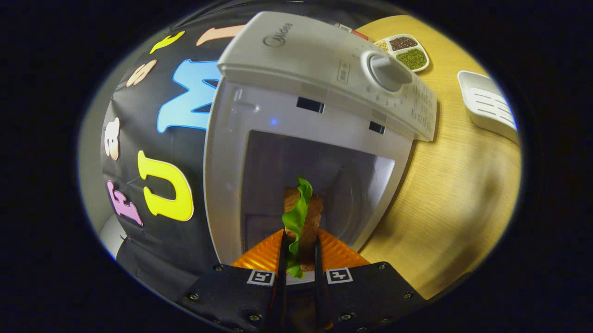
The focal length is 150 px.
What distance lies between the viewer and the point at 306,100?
0.339ft

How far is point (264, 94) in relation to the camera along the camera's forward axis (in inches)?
3.62

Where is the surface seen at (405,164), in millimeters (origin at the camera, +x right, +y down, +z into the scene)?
(154, -9, 169)

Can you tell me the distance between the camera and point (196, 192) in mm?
448

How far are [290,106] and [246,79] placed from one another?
0.132ft

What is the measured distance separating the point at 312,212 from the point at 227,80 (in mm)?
141

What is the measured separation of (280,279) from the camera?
64 mm

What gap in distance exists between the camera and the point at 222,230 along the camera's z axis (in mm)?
121

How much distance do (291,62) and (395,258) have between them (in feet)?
0.993

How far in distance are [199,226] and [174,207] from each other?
139mm

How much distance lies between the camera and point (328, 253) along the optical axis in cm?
9.1

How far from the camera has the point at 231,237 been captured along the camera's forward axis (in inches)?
5.00

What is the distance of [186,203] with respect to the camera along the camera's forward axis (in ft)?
1.428

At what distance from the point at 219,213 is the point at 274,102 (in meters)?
0.114

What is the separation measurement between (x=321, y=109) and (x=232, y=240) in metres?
0.167

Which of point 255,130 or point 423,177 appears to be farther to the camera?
point 423,177

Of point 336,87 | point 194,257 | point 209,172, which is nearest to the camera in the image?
point 336,87

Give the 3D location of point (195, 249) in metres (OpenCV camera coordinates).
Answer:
(-0.450, 0.399, 0.442)

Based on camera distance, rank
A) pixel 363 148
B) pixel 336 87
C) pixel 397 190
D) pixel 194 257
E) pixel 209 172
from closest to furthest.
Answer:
pixel 336 87
pixel 209 172
pixel 363 148
pixel 397 190
pixel 194 257

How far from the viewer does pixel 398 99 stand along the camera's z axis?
0.089 meters

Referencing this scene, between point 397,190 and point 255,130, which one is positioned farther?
point 397,190

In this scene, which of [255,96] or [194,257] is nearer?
[255,96]

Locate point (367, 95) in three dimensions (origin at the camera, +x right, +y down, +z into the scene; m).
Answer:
(0.050, -0.060, 0.084)
